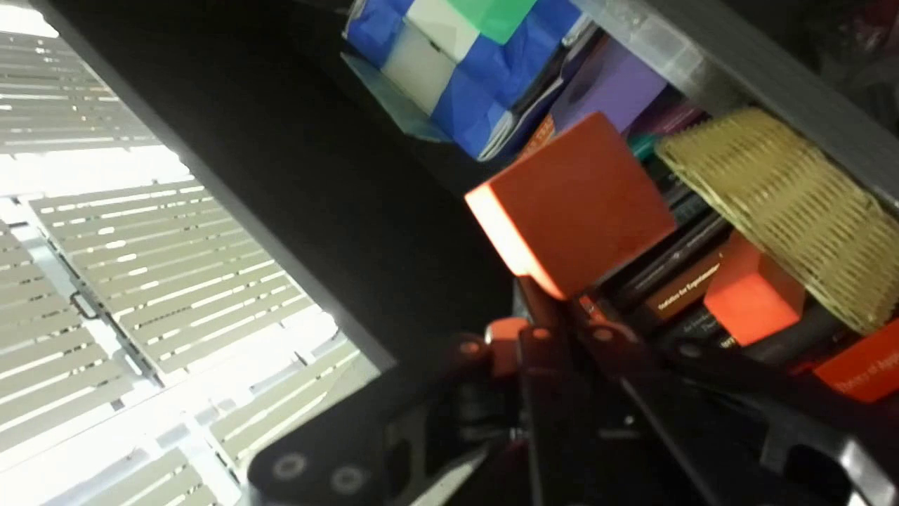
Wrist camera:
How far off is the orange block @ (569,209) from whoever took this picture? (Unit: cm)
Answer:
It's roughly 14.7 centimeters from the lens.
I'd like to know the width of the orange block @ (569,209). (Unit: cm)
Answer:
Approximately 4.9 centimeters.
